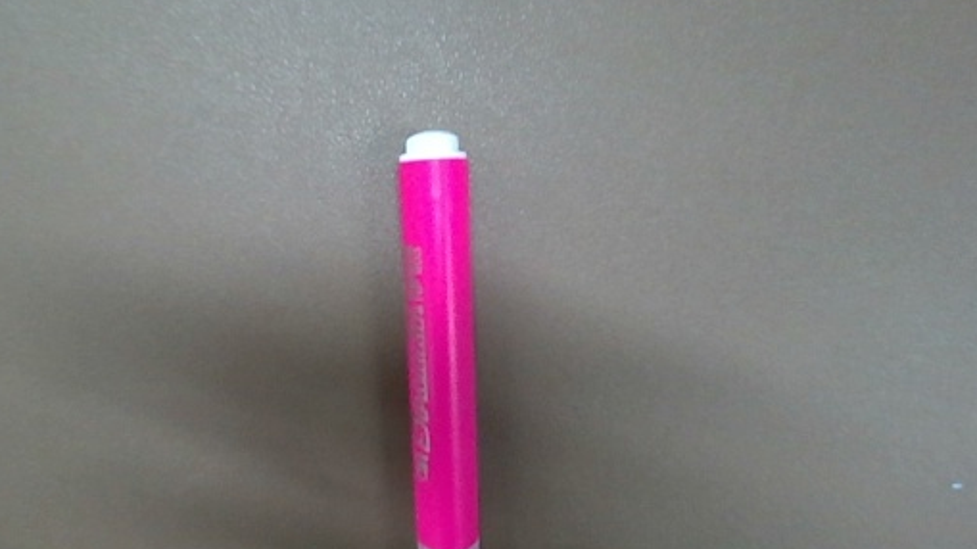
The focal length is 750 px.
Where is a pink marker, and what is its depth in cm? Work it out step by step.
Location: (436, 227)
Endpoints: (411, 409), (475, 406)
Size in pixels = sqrt((475 - 411)^2 + (409 - 406)^2) = 64 px
Real size ≈ 1.3 cm
Distance from the camera = focal length * real size / size in pixels = 750 * 1.3 / 64 = 15.2 cm
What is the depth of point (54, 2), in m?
0.15
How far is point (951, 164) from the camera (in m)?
0.16
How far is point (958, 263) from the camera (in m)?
0.17
